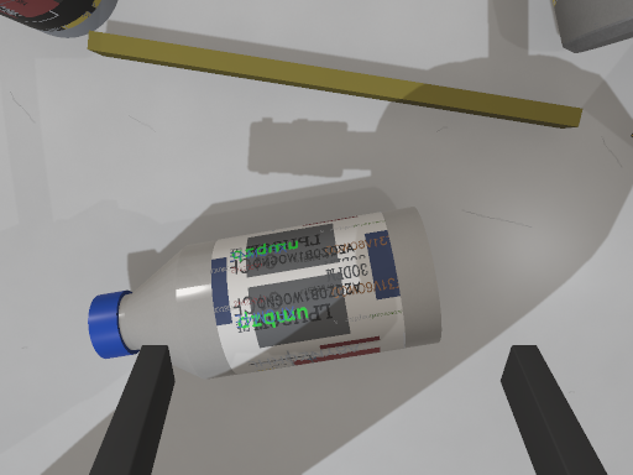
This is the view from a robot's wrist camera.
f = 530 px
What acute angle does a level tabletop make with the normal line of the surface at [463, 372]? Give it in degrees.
90 deg
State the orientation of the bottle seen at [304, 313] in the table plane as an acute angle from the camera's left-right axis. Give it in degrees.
10 deg
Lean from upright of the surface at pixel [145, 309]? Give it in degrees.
50 deg
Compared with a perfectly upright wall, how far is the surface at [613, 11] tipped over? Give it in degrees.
37 deg
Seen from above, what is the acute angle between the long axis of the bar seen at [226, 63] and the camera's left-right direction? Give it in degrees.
9 deg
